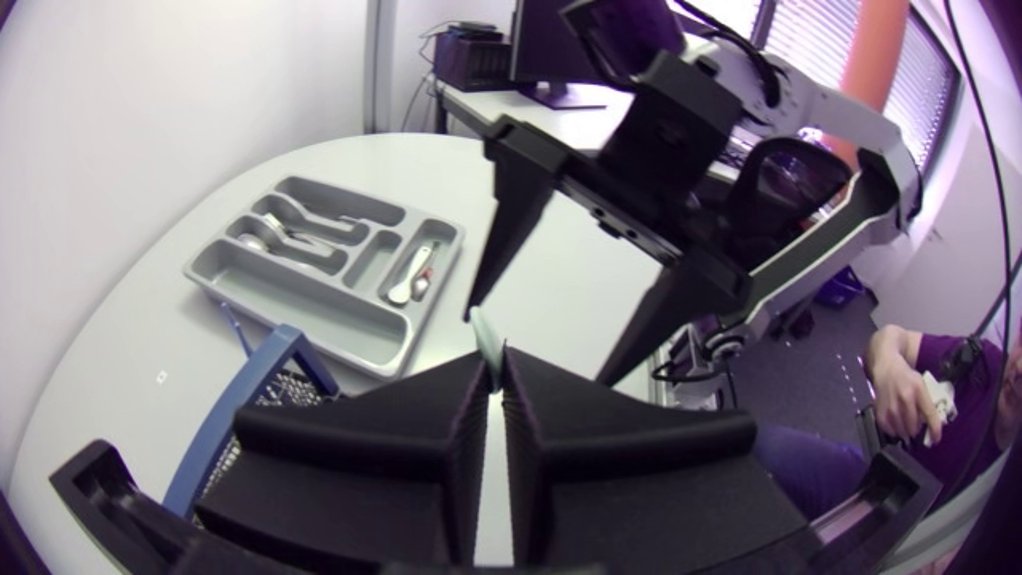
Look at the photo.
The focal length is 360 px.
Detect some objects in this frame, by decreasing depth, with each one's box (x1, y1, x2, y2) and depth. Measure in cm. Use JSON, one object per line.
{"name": "black office chair", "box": [720, 137, 853, 270], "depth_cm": 121.5}
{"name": "black box", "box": [434, 30, 516, 91], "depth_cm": 114.3}
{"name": "white desk", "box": [439, 85, 632, 152], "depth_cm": 110.9}
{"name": "black computer monitor", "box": [511, 0, 605, 110], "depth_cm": 107.9}
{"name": "gray cutlery tray", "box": [184, 176, 465, 380], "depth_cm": 48.8}
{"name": "white plastic spoon", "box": [386, 244, 433, 305], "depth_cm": 47.4}
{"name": "blue wire basket", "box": [163, 324, 340, 519], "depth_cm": 17.4}

